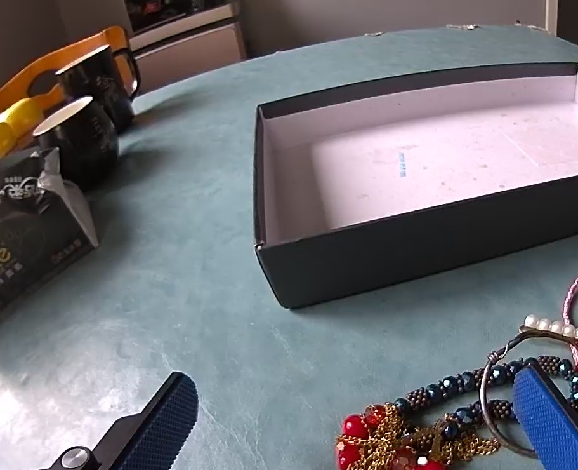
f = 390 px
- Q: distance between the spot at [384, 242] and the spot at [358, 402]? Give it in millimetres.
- About 66 millimetres.
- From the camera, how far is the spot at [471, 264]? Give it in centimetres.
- About 17.4 centimetres.
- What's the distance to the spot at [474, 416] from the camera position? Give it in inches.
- About 4.5 inches.
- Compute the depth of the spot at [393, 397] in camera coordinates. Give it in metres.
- About 0.135 metres.
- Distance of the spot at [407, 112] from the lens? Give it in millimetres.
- About 295 millimetres.
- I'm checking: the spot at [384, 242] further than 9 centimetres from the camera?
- Yes.
